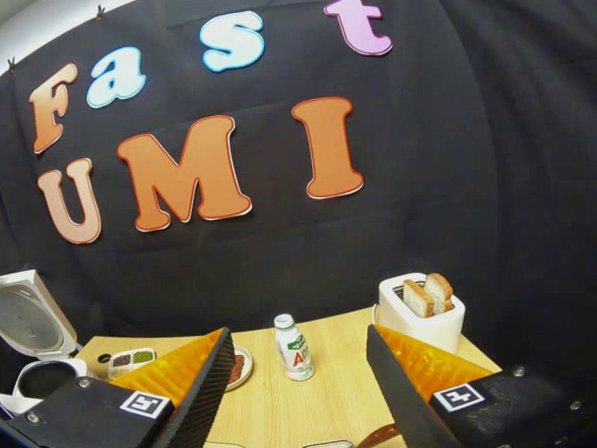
Operator: Estimate depth: the point at 399,394.
Robot: 9.3 cm
Operator: Which object, the point at 429,229 or the little dish @ 131,362, has more distance to the camera?
Robot: the point at 429,229
Operator: What's the distance to the wooden table @ 335,402 from the camera position?
Robot: 44.2 cm
Operator: Depth order question: does the point at 433,238 come after the white toaster @ 423,316 going away from the camera? (yes/no)
Robot: yes
Operator: How far into the scene is the point at 421,128, counting from the camera?
Robot: 75.2 cm
Operator: Distance from camera to the small bottle @ 292,346: does it exceed 80 cm? (yes/no)
Robot: no
